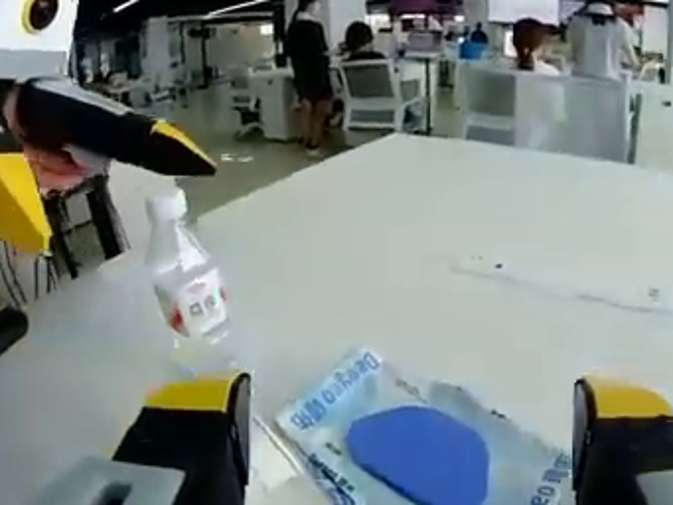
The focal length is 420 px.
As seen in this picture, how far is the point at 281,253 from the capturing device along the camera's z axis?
58.3cm

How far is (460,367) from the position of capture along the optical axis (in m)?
0.352

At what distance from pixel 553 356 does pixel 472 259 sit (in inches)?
7.75

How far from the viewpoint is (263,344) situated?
0.412 meters

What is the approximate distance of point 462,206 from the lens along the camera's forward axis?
0.669m

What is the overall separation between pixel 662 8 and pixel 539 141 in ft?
16.007

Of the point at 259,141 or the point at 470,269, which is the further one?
the point at 259,141

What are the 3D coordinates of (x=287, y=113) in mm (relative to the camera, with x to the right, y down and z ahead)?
(-543, -1428, 4159)

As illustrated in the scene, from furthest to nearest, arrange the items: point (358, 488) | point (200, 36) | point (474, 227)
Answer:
point (200, 36) > point (474, 227) > point (358, 488)

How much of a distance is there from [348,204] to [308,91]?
124.42 inches

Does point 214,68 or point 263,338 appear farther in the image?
point 214,68

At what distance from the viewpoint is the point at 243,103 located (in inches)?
177.16

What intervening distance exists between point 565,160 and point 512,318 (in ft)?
2.065

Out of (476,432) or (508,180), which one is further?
(508,180)

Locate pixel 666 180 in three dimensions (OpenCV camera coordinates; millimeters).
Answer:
(701, -137, 679)

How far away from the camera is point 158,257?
31.0cm

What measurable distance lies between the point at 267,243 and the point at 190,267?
0.298m

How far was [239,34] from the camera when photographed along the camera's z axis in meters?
5.159

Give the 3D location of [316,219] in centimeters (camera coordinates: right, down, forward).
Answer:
(-3.2, -5.2, 67.4)

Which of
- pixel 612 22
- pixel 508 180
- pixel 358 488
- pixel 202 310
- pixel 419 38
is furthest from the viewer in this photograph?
pixel 419 38

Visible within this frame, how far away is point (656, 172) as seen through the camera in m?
0.726

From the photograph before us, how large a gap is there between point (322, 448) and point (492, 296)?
260 mm

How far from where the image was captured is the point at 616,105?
1.214 metres
